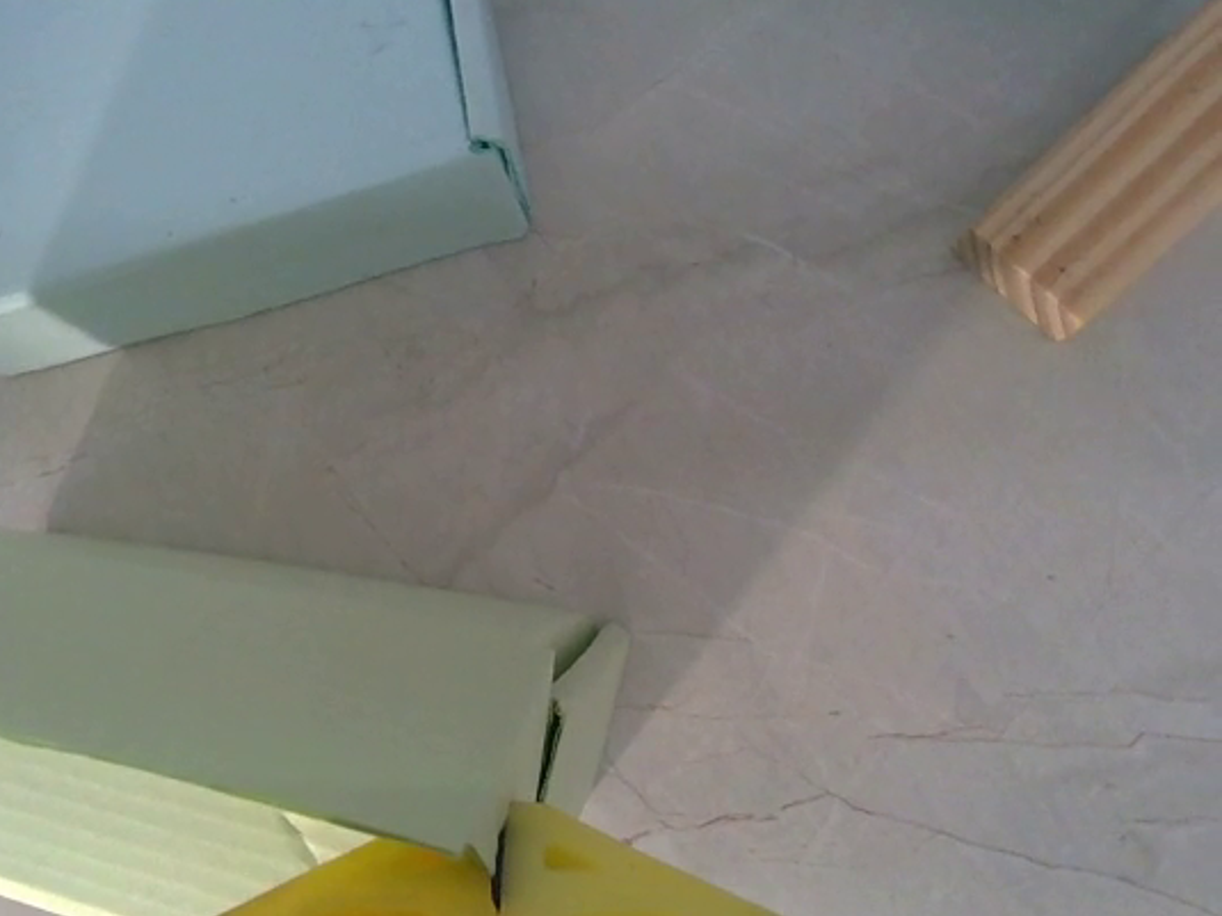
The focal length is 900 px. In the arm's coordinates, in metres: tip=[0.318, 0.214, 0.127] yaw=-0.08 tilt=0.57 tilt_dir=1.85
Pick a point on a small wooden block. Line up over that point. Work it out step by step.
Small wooden block: pixel (1127, 181)
Where the gripper would land: (602, 712)
Gap right in the image ≈ 0.105 m
Gap up in the image ≈ 0.104 m
Image right, in the arm's axes = (cos(yaw), sin(yaw)) = (cos(-0.08), sin(-0.08)) = (0.997, -0.080)
Image up, in the arm's axes = (-sin(yaw), cos(yaw)) = (0.080, 0.997)
Move = gap right × image right + gap up × image up = 0.105 × (0.997, -0.080) + 0.104 × (0.080, 0.997) = (0.113, 0.095) m
New position = tip + move = (0.318, 0.214) + (0.113, 0.095) = (0.431, 0.309) m
Length of the move = √(0.113² + 0.095²) = 0.148 m
Lined up before moving (within 0.02 m)? 0.148 ≥ 0.02, so no
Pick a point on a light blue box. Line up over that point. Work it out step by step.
Light blue box: pixel (97, 163)
Where the gripper would land: (602, 712)
Gap right in the image ≈ -0.101 m
Gap up in the image ≈ 0.121 m
Image right, in the arm's axes = (cos(yaw), sin(yaw)) = (cos(-0.08), sin(-0.08)) = (0.997, -0.080)
Image up, in the arm's axes = (-sin(yaw), cos(yaw)) = (0.080, 0.997)
Move = gap right × image right + gap up × image up = -0.101 × (0.997, -0.080) + 0.121 × (0.080, 0.997) = (-0.091, 0.129) m
New position = tip + move = (0.318, 0.214) + (-0.091, 0.129) = (0.227, 0.343) m
Length of the move = √((-0.091)² + 0.129²) = 0.158 m
Lined up before moving (within 0.02 m)? 0.158 ≥ 0.02, so no
